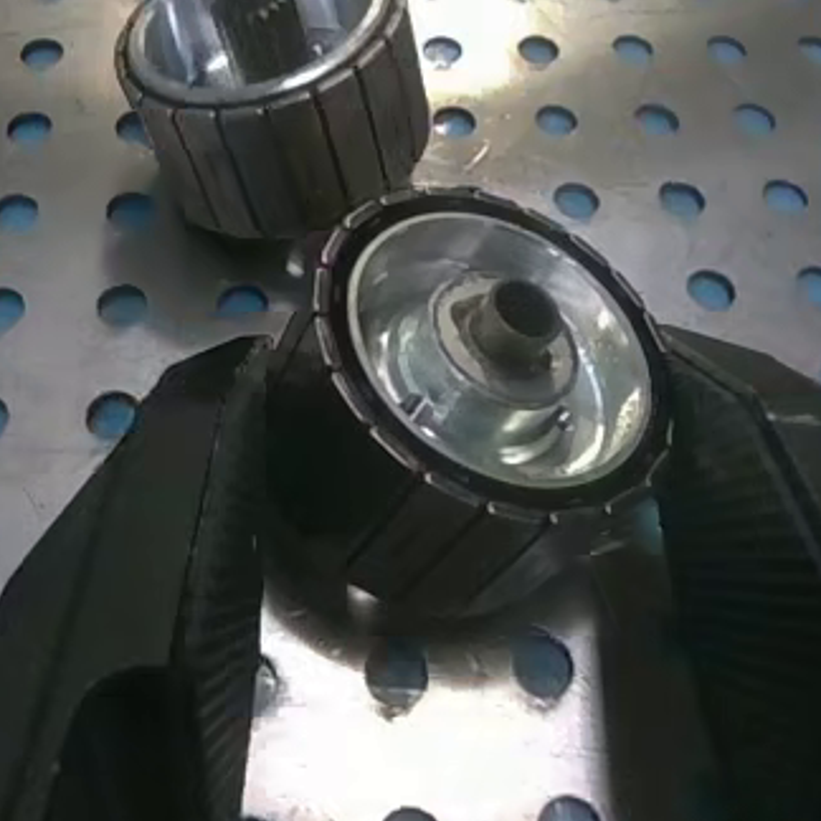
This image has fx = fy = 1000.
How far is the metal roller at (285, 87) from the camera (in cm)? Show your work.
Actual size ≈ 3.4 cm
Endpoints: (151, 132), (413, 45)
Apparent size = √((413 - 151)² + (132 - 45)²) = 276 px
Depth = focal length × actual size / apparent size = 1000 × 3.4 / 276 = 12.3 cm
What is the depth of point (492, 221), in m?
0.110
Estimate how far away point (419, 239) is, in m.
0.107
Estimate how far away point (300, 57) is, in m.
0.127
